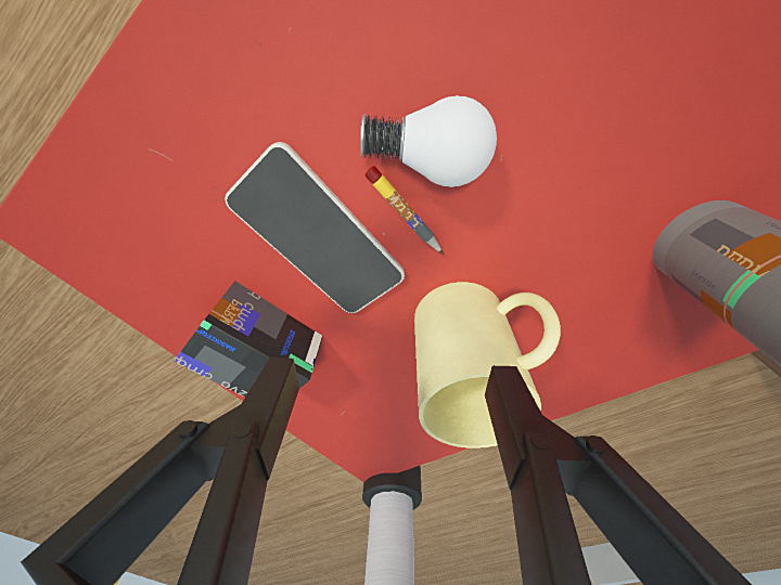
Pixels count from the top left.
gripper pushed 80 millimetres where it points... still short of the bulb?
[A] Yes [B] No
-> A
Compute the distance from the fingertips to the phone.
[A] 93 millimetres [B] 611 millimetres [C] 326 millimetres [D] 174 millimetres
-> D
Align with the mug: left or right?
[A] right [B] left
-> A
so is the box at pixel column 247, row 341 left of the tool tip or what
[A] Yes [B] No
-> A
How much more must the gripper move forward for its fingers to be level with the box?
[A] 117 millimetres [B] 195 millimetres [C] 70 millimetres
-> A
